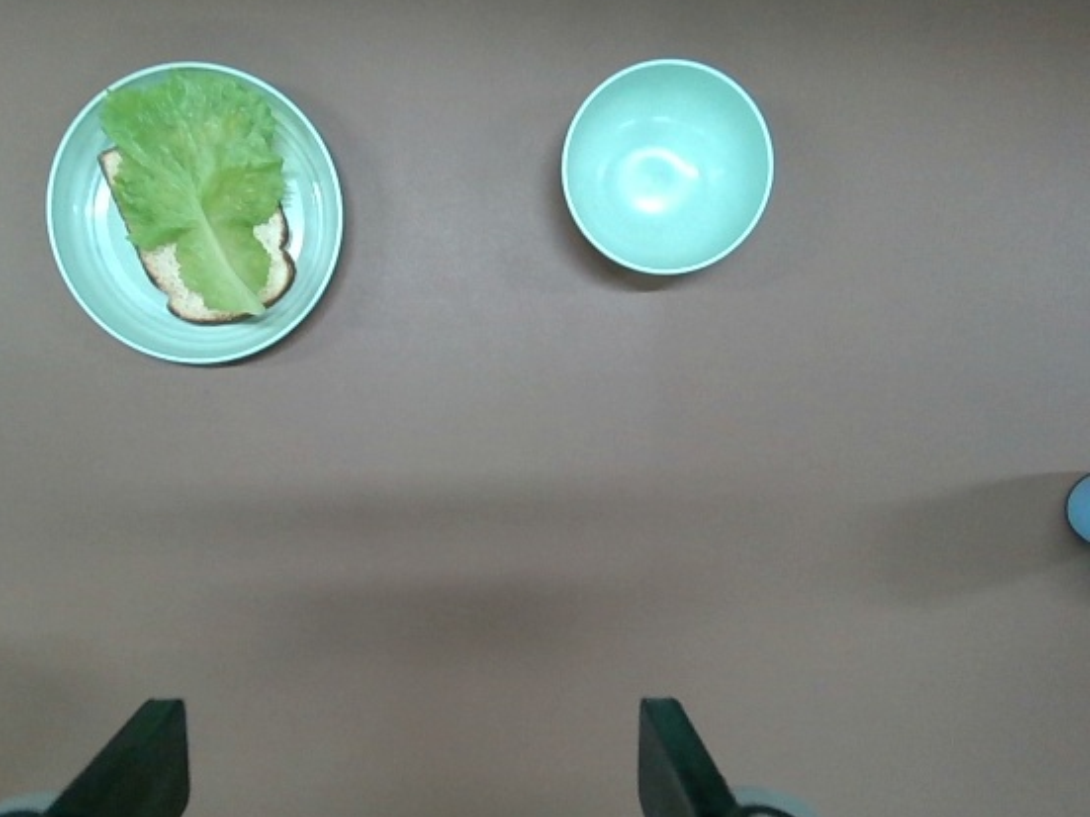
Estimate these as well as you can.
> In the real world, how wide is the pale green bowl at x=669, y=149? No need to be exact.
13 cm
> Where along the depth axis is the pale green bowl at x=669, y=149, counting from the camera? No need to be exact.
53 cm
